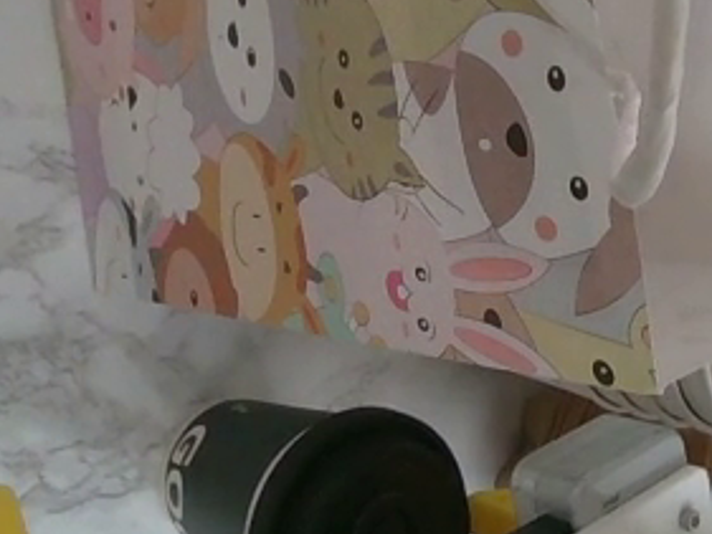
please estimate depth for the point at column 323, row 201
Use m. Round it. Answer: 0.26 metres or so.
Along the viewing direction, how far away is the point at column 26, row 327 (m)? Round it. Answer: It's 0.38 metres away.
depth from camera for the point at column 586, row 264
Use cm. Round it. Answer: Roughly 19 centimetres.
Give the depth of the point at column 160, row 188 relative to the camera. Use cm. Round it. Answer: The point at column 160, row 188 sits about 34 centimetres away.
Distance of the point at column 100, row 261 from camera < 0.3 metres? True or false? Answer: False.
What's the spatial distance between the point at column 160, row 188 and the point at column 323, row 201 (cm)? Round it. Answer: About 10 centimetres.
